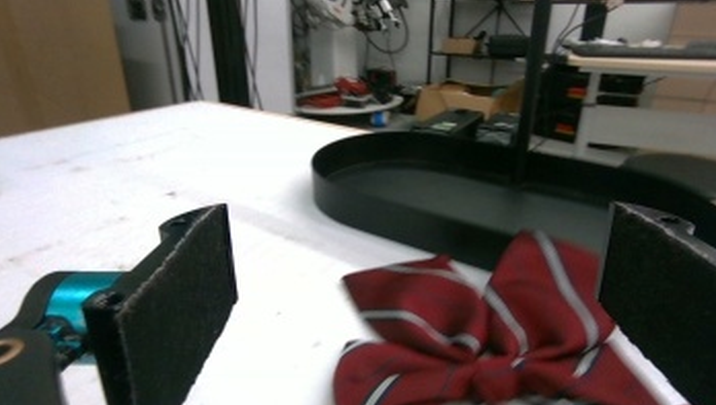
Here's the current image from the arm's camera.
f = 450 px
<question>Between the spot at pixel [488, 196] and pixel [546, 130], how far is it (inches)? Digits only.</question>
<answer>99.7</answer>
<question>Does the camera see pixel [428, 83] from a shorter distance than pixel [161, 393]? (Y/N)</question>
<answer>N</answer>
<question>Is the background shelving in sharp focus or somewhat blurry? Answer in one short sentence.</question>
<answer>The background shelving looks somewhat blurry.</answer>
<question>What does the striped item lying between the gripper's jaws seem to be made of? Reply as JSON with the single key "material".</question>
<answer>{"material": "fabric"}</answer>
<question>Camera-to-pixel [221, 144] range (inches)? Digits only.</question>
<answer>20.1</answer>
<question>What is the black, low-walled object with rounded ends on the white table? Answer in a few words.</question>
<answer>A shallow black tray</answer>
